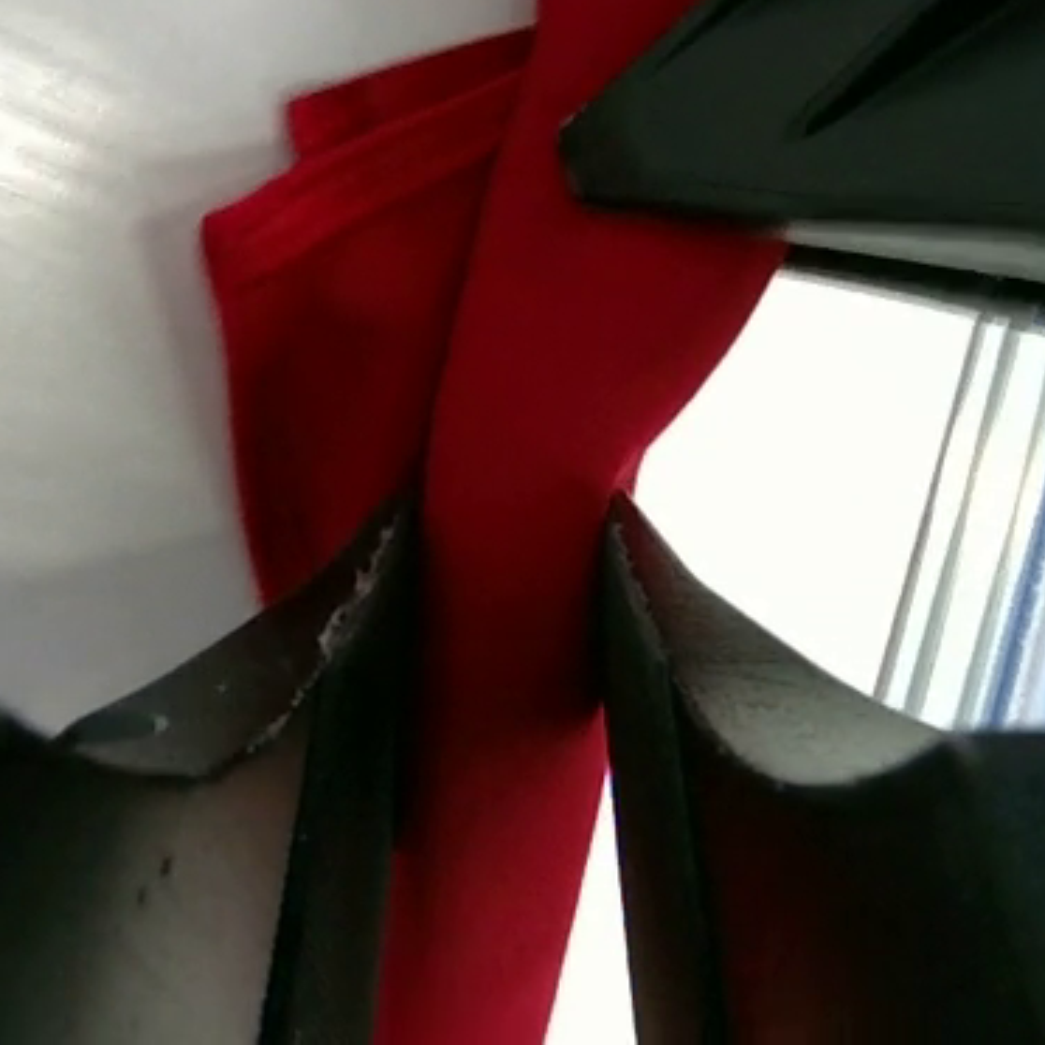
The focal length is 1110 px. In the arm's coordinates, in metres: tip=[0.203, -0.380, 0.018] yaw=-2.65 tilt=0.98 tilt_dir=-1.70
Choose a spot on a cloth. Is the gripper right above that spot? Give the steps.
Cloth: at (487, 341)
Spot straight below the gripper: (494, 513)
Error right in the picture ≈ -0.004 m
Error up in the picture ≈ 0.024 m
Picture right, in the arm's axes = (cos(yaw), sin(yaw)) = (cos(-2.65), sin(-2.65)) = (-0.882, -0.472)
Picture up, in the arm's axes = (-sin(yaw), cos(yaw)) = (0.472, -0.882)
Move = error right · picture right + error up · picture up = -0.004 · (-0.882, -0.472) + 0.024 · (0.472, -0.882) = (0.015, -0.019) m
New position = tip + move = (0.203, -0.380) + (0.015, -0.019) = (0.218, -0.399) m
Distance to move = √(0.015² + (-0.019)²) = 0.024 m
Lined up (within 0.02 m)? 0.024 ≥ 0.02, so no
